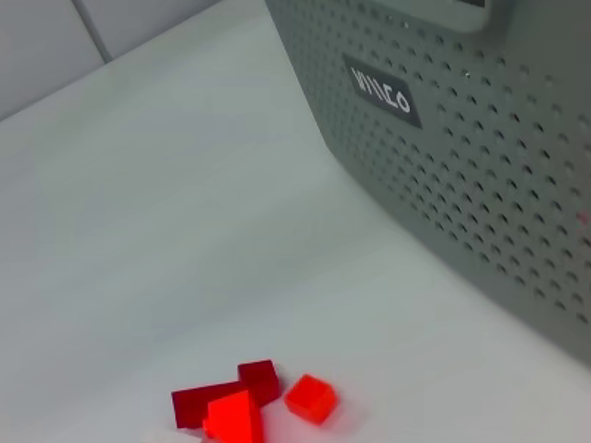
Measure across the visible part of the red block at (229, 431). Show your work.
True size ~ 2.2 cm
Edges: (209, 434), (261, 429)
Size in the image = sqrt((261 - 209)**2 + (434 - 429)**2) = 52 px
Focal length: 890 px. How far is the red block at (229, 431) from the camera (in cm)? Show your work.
Distance = focal length * true size / size in the image = 890 * 2.2 / 52 = 37.7 cm
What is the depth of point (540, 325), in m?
0.346
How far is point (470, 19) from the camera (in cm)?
25.2
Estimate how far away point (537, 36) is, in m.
0.235
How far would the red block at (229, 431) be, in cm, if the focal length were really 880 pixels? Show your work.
Distance = focal length * true size / size in the image = 880 * 2.2 / 52 = 37.2 cm
